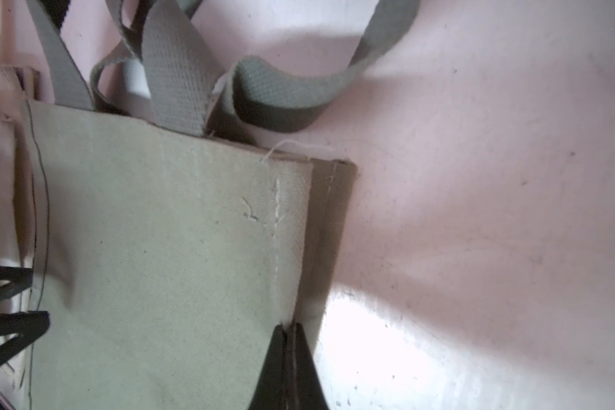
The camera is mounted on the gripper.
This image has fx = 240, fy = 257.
Alignment to the canvas bag seen at (x=186, y=228), two components please: lateral and vertical. No need to be exact.
=> 52 millimetres left, then 26 millimetres up
Tell me the along-axis distance from the gripper's tips to the canvas bag seen at (x=186, y=228). No need to be exact.
=> 35 millimetres
